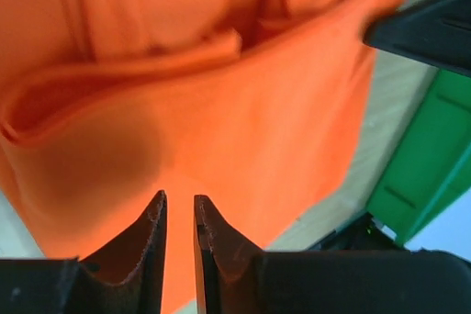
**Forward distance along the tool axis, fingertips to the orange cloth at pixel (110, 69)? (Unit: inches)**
Approx. 0.8 in.

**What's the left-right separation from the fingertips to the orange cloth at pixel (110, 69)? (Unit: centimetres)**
Should be 2.4 cm left.

